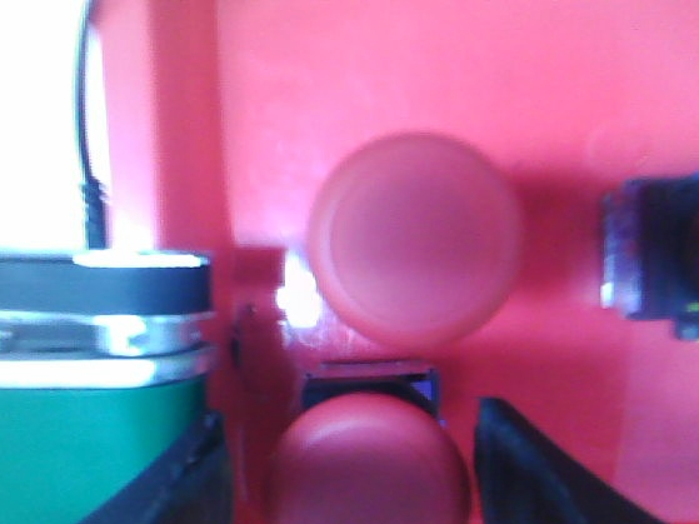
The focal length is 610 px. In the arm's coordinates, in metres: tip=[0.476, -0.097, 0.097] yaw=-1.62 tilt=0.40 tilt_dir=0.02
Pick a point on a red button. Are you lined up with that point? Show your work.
Red button: pixel (368, 507)
Going straight down, the gripper lands at: (361, 454)
Gap right in the picture ≈ 0.001 m
Gap up in the picture ≈ -0.007 m
Picture right, in the arm's axes = (cos(yaw), sin(yaw)) = (cos(-1.62), sin(-1.62)) = (-0.049, -0.999)
Picture up, in the arm's axes = (-sin(yaw), cos(yaw)) = (0.999, -0.049)
Move = gap right * picture right + gap up * picture up = 0.001 * (-0.049, -0.999) + (-0.007) * (0.999, -0.049) = (-0.007, -0.001) m
Goal = tip + move = (0.476, -0.097) + (-0.007, -0.001) = (0.469, -0.098) m
Length of the move = sqrt((-0.007)^2 + (-0.001)^2) = 0.007 m
Lined up (within 0.02 m)? 0.007 < 0.02, so yes
